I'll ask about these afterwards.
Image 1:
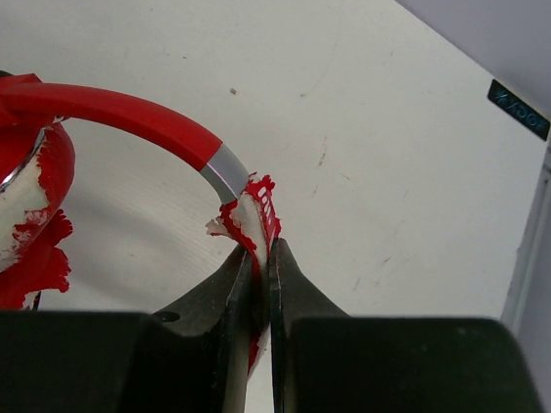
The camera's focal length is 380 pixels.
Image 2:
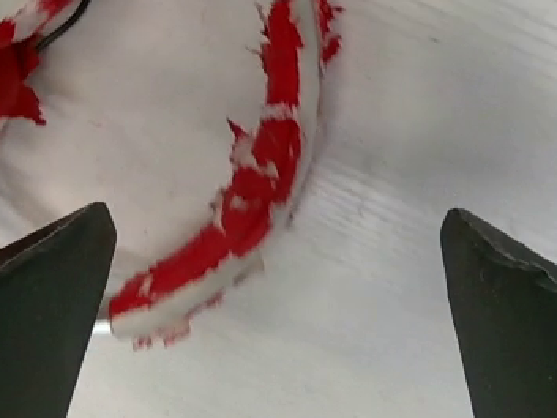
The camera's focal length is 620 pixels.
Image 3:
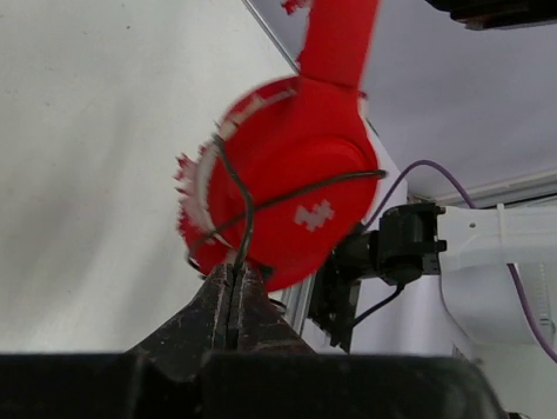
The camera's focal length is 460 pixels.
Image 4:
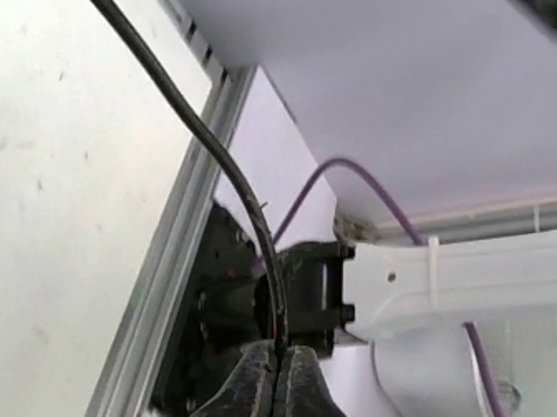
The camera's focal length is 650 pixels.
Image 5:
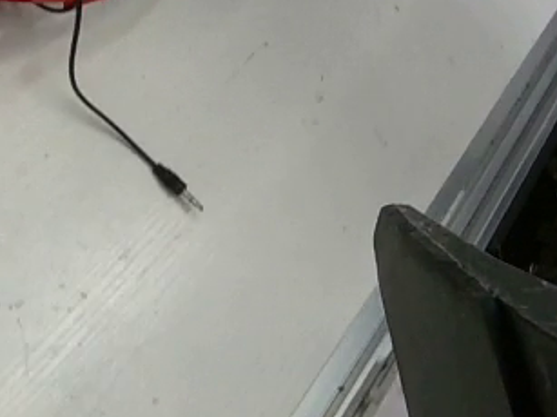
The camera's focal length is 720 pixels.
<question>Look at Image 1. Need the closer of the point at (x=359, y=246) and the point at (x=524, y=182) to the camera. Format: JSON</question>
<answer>{"answer": "point at (x=359, y=246)"}</answer>
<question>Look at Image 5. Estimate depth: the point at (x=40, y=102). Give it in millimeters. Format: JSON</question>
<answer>{"answer_mm": 348}</answer>
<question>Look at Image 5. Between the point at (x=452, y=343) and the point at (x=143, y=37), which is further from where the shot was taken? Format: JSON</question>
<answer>{"answer": "point at (x=143, y=37)"}</answer>
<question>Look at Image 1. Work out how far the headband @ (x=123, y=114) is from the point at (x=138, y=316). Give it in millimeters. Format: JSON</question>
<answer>{"answer_mm": 96}</answer>
